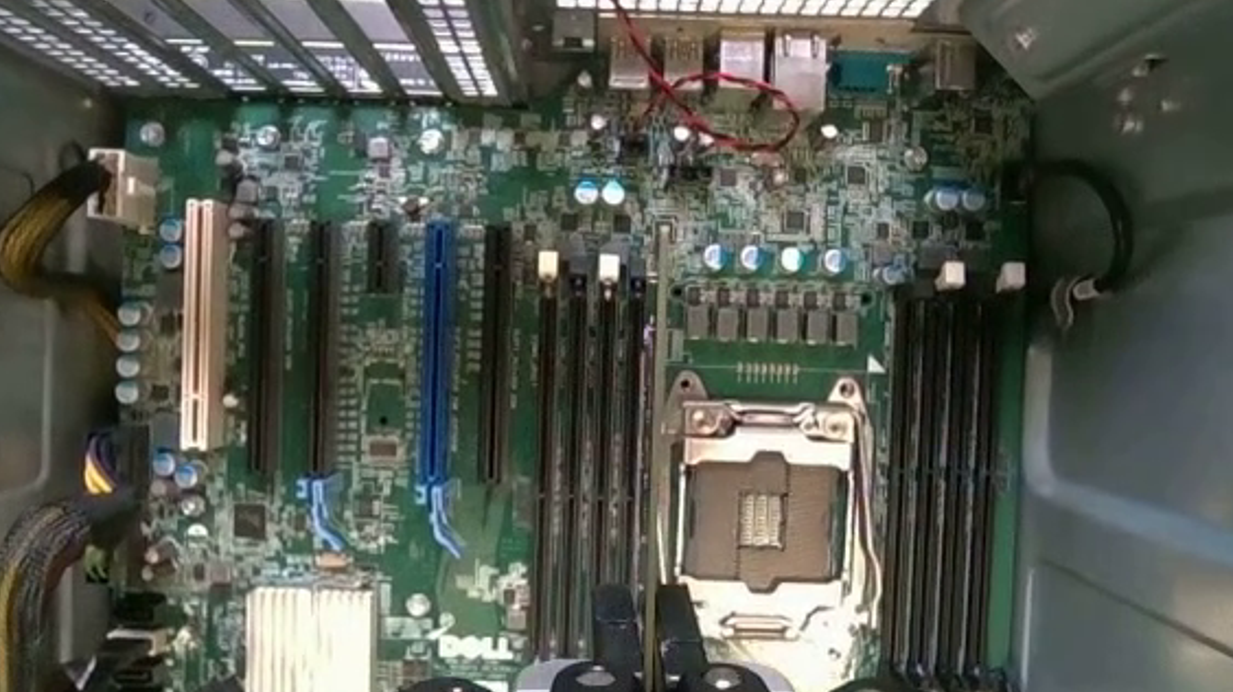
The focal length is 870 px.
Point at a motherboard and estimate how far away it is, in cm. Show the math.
Position in the image: (465, 368)
Endpoints: (123, 418), (906, 373)
Size in the image = sqrt((906 - 123)^2 + (418 - 373)^2) = 784 px
Real size: about 27.9 cm
Distance = focal length * real size / size in the image = 870 * 27.9 / 784 = 31.0 cm
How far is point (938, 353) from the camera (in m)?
0.300
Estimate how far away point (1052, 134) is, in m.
0.288
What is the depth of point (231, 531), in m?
0.310
